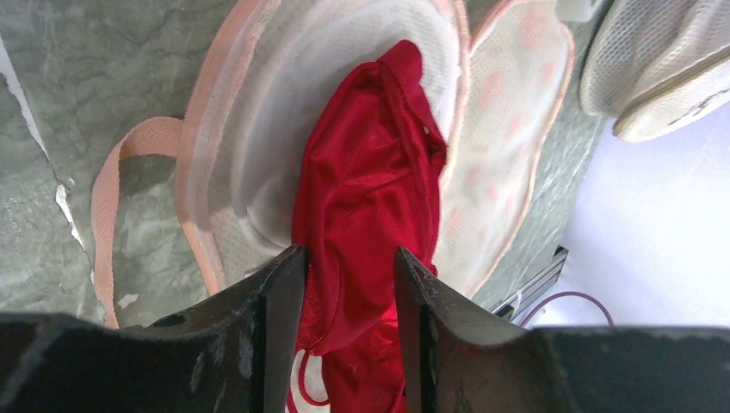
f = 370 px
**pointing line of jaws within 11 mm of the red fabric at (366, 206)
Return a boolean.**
false

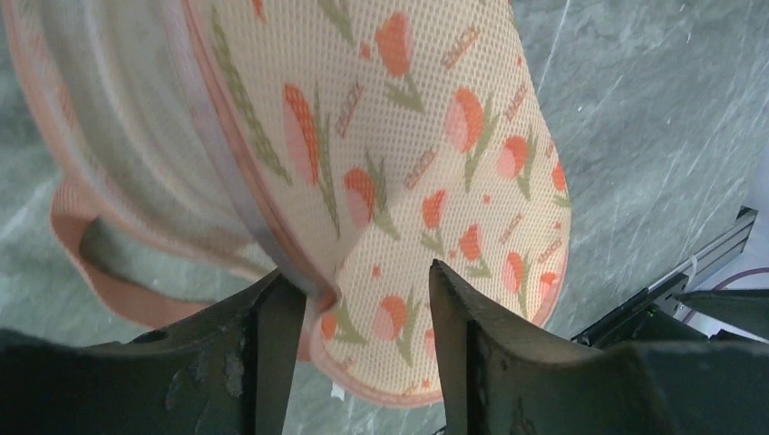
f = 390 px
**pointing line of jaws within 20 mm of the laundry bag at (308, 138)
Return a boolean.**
false

